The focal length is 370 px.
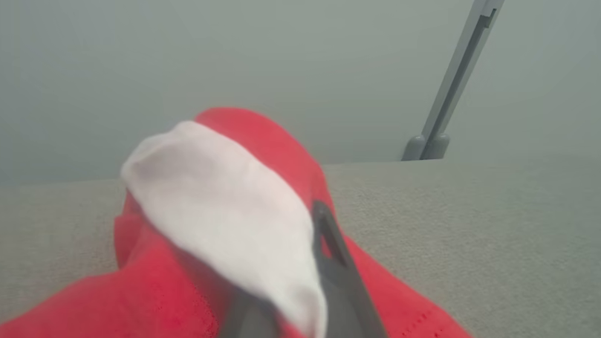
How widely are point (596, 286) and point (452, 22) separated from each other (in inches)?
20.04

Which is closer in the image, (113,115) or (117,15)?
(117,15)

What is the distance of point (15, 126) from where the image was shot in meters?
0.485

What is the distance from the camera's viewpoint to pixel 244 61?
55.2 cm

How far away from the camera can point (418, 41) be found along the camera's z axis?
64.7 cm

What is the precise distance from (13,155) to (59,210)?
33.5cm

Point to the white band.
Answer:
(216,221)

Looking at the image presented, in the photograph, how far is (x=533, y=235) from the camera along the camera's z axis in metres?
0.330

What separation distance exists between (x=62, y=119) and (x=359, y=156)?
0.516m

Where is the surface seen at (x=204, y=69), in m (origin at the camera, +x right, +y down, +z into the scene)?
(-0.140, -0.145, 0.536)

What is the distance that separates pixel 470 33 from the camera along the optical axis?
0.671m

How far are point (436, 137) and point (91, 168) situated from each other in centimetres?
65.8

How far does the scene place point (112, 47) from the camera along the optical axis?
470mm

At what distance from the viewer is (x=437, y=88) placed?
0.734 m

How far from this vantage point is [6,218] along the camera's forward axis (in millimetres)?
249

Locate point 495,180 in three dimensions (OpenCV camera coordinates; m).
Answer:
(0.218, 0.013, 0.411)

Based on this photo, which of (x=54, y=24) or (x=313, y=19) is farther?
(x=313, y=19)

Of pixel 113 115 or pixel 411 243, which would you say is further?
pixel 113 115
